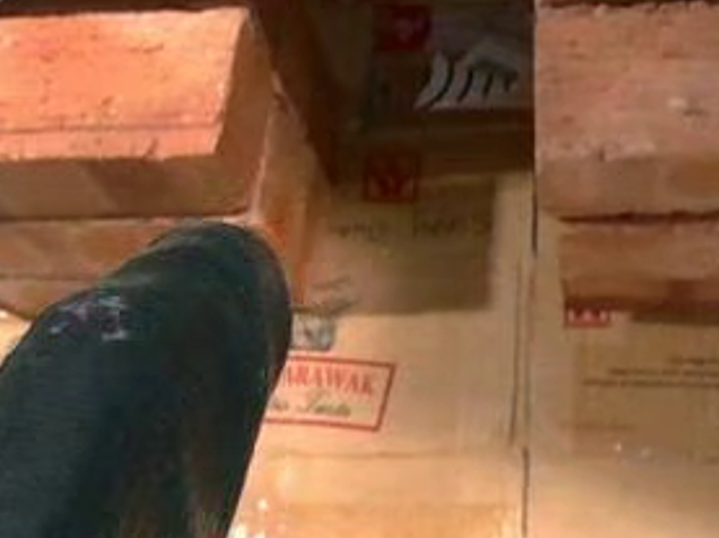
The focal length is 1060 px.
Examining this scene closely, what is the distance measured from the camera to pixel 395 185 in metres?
0.724

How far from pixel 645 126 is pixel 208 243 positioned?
16.55 inches

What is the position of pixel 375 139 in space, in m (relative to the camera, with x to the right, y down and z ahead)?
(0.012, -0.090, 0.744)

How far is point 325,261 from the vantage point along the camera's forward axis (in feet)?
2.332

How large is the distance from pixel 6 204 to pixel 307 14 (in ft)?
0.682

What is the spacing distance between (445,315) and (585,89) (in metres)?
0.218

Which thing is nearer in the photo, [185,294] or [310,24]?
[185,294]

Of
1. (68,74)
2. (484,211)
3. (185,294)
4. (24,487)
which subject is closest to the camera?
(24,487)

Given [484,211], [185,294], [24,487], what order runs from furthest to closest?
[484,211] → [185,294] → [24,487]

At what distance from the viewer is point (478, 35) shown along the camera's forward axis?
2.501ft

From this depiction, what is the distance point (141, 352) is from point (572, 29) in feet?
1.560

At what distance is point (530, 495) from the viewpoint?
61.8cm

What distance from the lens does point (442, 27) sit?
0.773 metres

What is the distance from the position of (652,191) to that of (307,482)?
0.919 ft

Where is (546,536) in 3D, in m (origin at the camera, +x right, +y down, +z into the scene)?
(0.107, 0.154, 0.606)

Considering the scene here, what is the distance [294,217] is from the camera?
664mm

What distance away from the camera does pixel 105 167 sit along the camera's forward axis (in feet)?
1.825

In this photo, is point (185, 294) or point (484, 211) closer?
point (185, 294)

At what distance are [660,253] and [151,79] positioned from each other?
0.923 feet

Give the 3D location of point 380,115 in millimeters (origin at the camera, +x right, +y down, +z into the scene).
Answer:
(16, -107, 750)

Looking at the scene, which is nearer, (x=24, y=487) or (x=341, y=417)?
(x=24, y=487)

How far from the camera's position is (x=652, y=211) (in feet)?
1.718

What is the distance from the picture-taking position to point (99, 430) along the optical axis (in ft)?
0.222
